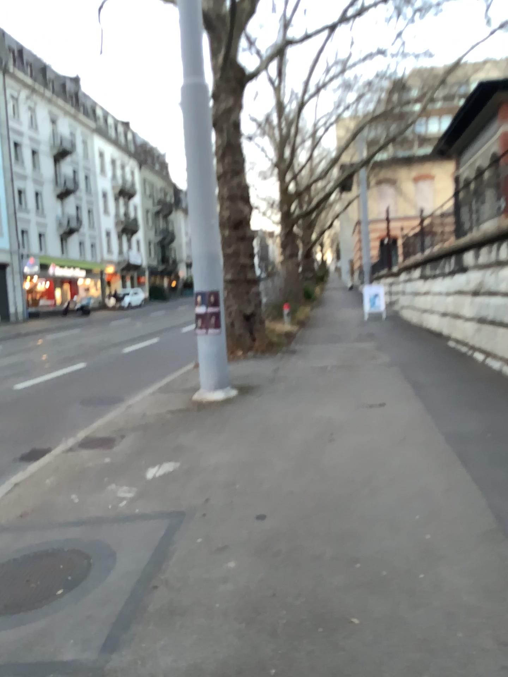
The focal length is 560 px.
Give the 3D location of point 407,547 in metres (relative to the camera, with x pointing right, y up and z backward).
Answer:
(0.88, -1.23, -3.15)

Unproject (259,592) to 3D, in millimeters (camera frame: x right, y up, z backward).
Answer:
(33, -1328, -2830)

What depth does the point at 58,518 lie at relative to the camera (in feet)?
13.2

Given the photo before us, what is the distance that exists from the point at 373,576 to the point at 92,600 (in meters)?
1.47

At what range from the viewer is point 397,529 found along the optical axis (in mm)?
3383

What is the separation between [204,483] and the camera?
443 centimetres

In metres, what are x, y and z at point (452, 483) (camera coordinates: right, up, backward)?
(1.42, -1.09, -3.96)

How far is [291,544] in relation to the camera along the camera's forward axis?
3303mm

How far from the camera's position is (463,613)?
2516mm

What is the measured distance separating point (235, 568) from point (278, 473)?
146cm

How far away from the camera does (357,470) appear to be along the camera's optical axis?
4.39 meters

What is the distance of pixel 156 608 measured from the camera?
9.13ft

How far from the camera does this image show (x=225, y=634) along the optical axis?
251 cm

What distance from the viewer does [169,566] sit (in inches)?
126
